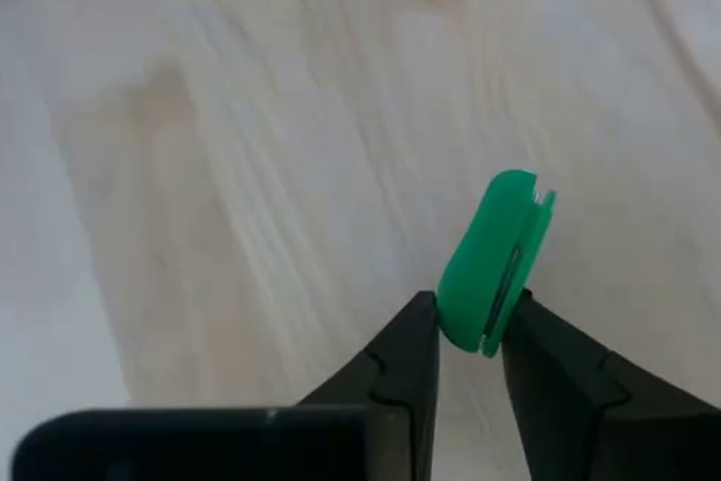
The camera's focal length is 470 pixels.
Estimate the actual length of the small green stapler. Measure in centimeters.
3.8 cm
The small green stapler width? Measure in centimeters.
1.5 cm
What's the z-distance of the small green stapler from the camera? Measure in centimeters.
9.3 cm
